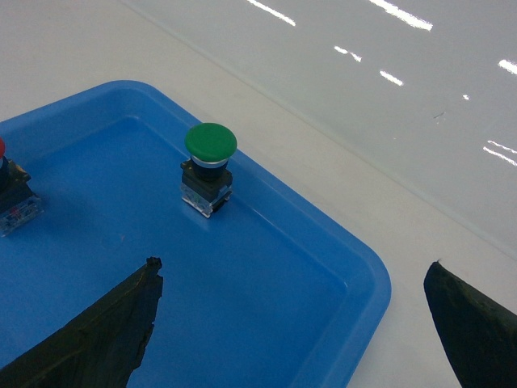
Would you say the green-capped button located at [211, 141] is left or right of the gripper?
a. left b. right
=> a. left
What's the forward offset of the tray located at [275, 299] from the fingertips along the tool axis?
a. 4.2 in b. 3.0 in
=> a. 4.2 in
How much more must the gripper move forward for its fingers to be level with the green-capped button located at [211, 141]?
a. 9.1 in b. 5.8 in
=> b. 5.8 in
